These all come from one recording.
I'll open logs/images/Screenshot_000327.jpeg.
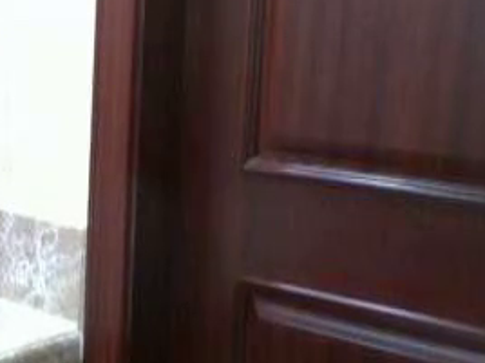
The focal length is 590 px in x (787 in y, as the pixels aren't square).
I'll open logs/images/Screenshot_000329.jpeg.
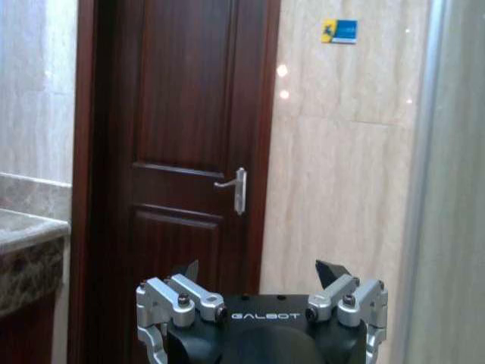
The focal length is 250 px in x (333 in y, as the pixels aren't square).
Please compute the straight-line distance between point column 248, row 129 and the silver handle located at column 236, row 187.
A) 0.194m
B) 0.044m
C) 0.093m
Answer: A
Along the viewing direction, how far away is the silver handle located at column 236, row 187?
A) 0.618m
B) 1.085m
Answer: B
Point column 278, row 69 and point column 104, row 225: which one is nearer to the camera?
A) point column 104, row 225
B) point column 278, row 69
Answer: B
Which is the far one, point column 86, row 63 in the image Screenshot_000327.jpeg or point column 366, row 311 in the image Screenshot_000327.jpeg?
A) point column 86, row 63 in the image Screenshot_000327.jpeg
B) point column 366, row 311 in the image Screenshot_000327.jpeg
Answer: A
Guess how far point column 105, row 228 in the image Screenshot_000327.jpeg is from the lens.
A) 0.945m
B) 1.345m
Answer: A
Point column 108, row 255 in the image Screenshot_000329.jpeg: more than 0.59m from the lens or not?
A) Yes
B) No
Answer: A
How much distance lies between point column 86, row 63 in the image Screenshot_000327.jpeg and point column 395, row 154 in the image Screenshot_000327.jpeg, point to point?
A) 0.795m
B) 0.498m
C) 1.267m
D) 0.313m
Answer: B
